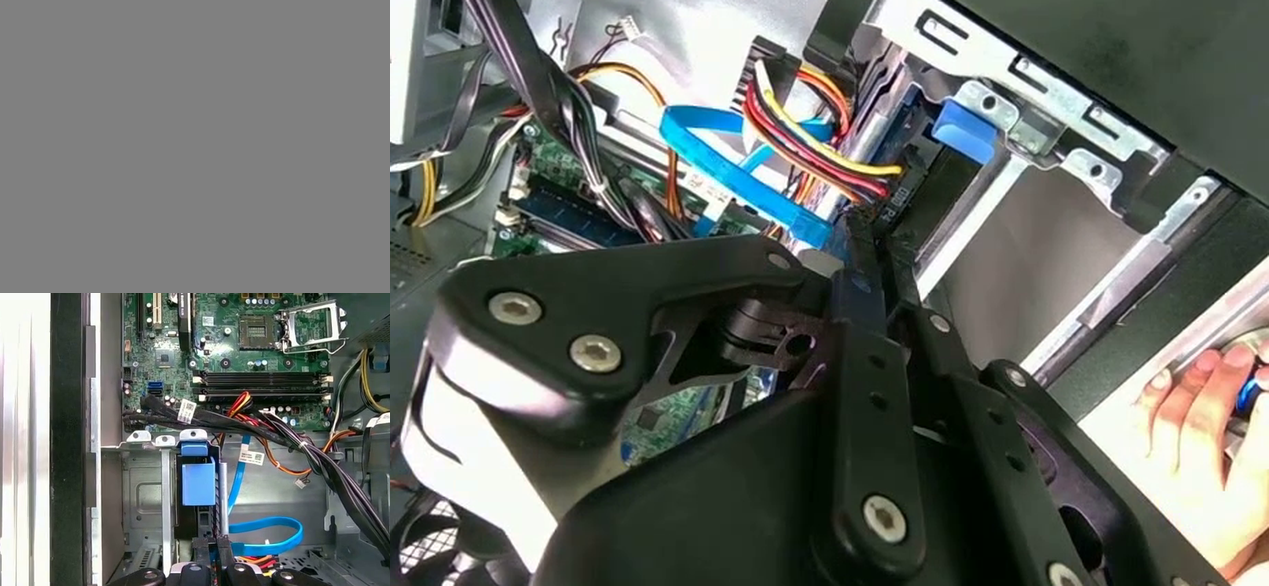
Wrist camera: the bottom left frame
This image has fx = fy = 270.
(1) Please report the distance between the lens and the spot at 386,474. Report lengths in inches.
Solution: 9.1 in, roughly.
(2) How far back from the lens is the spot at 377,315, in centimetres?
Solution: It's roughly 25.1 cm from the lens.
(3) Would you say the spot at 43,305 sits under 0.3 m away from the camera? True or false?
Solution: true
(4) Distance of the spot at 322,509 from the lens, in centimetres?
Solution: Roughly 32.7 cm from the viewpoint.
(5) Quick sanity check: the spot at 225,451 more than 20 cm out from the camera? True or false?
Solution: true
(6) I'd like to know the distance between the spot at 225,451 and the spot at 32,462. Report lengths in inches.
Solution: Approximately 8.3 in.
